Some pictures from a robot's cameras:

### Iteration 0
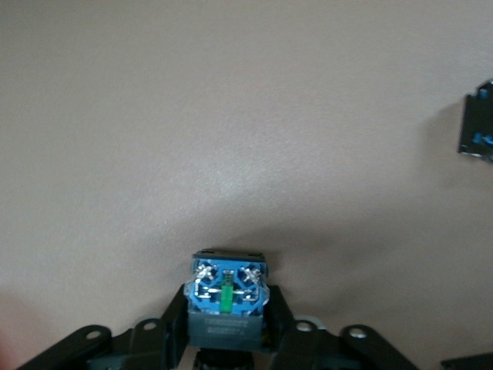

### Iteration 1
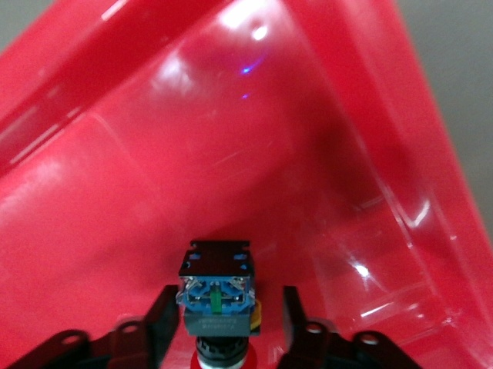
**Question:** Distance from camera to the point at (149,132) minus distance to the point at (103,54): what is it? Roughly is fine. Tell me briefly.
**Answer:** Something like 3 centimetres.

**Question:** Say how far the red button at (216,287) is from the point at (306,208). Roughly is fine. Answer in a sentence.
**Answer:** It's about 6 centimetres.

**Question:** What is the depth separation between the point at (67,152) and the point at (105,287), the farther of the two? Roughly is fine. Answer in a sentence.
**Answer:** It's 3 centimetres deeper.

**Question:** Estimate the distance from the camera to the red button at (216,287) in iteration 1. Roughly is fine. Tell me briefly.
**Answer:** Somewhere near 14 centimetres.

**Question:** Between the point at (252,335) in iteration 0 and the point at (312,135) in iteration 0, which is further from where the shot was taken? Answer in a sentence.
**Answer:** That's the point at (312,135) in iteration 0.

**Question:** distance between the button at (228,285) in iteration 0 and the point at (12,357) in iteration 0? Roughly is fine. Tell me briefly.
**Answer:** Estimated: 13 centimetres.

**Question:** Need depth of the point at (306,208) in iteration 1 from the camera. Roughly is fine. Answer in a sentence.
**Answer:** It's roughly 15 centimetres from the lens.

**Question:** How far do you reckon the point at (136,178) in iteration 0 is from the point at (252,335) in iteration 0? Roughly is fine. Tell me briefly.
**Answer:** Roughly 10 centimetres.

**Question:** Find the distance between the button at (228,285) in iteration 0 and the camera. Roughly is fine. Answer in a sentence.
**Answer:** It's 13 centimetres away.

